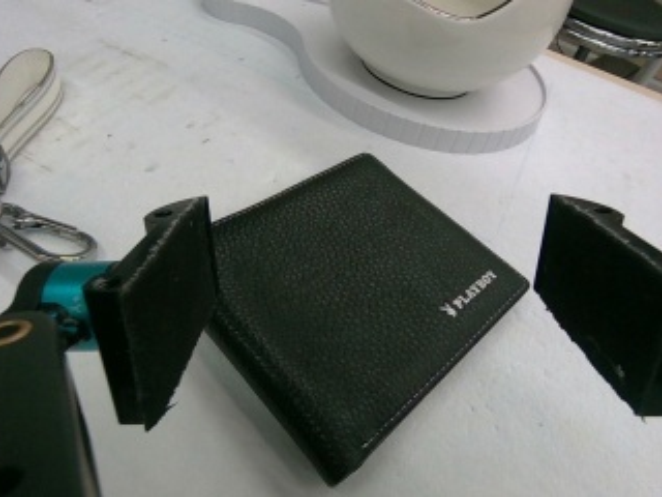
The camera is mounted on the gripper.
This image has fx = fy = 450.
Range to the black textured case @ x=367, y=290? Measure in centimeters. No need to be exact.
Approximately 16cm.

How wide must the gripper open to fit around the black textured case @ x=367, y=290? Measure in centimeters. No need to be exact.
9cm or so.

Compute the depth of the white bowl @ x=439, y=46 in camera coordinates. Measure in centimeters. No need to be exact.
That's 22cm.

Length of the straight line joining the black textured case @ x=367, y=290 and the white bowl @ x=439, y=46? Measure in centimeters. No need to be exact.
About 13cm, straight-line.

